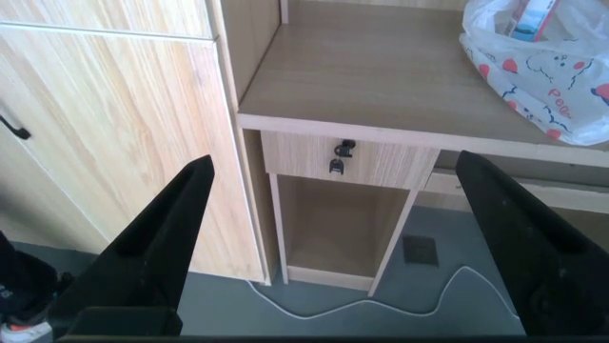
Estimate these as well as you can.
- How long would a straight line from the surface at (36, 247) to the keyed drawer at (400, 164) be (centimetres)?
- 117.5 centimeters
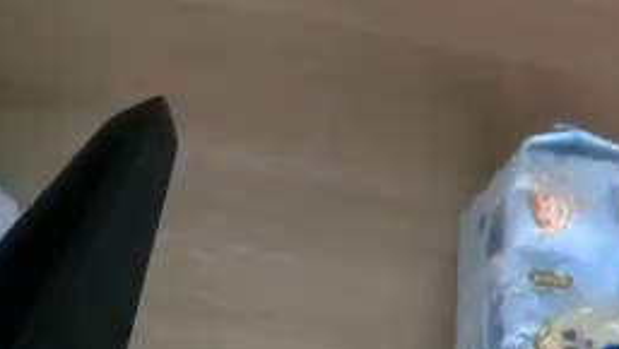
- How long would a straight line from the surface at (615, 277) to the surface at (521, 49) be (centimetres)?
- 20.8 centimeters
